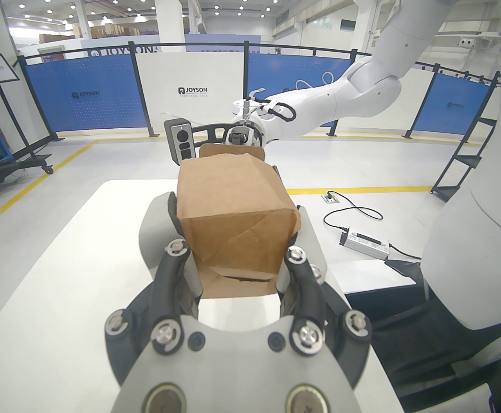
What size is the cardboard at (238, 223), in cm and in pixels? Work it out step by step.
True size ≈ 9.8 cm
Opposite edges: (234, 154), (243, 296)
Size in pixels = √((243 − 234)² + (296 − 154)²) = 142 px
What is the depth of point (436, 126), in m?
2.93
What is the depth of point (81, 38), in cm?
305.5
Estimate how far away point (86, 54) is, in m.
2.21
